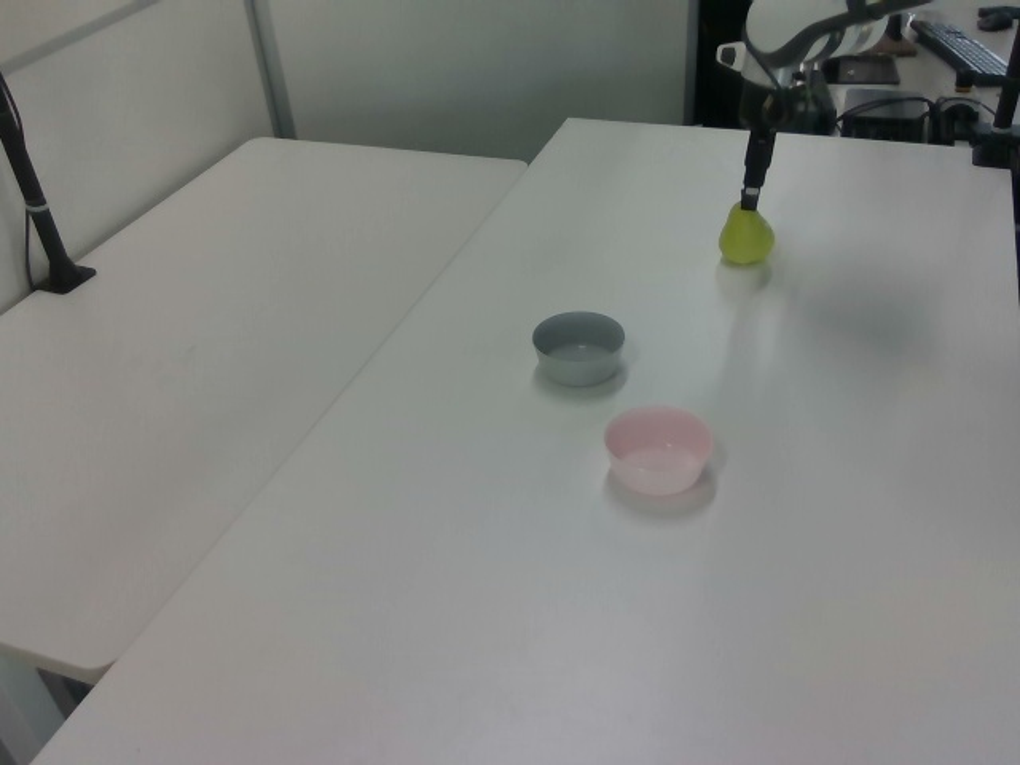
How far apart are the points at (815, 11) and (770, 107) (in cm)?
21.5
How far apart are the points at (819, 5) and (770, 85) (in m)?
0.197
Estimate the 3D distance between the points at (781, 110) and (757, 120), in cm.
3.2
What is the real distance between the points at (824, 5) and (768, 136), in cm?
25.4
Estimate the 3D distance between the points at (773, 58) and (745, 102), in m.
0.170
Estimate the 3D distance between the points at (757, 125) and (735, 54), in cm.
9.7
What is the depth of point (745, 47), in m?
1.265
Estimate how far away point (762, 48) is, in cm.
111.9
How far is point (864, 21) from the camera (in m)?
1.024
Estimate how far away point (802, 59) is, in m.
1.118
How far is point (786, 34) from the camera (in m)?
1.089
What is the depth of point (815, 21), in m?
1.063
